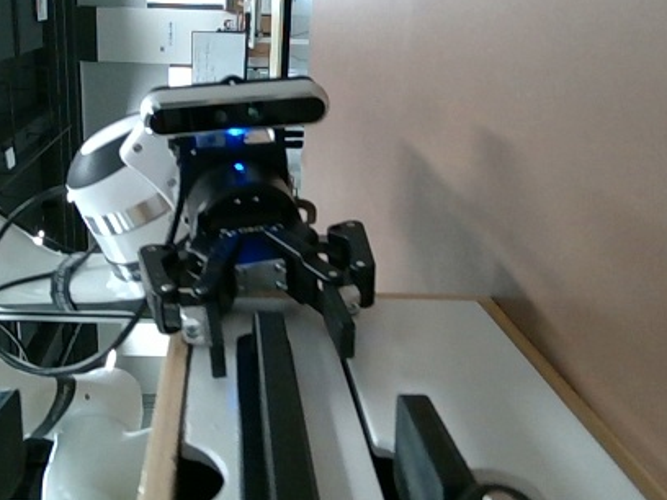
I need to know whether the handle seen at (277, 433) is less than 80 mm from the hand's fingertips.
Yep.

